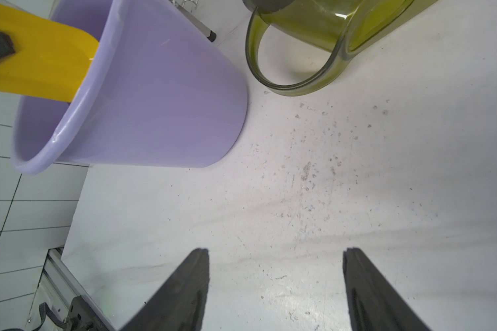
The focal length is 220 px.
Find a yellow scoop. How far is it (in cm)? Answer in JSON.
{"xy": [44, 71], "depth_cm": 18.4}
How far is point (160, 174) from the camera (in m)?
0.374
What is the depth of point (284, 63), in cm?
29.3
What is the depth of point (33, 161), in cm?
16.3
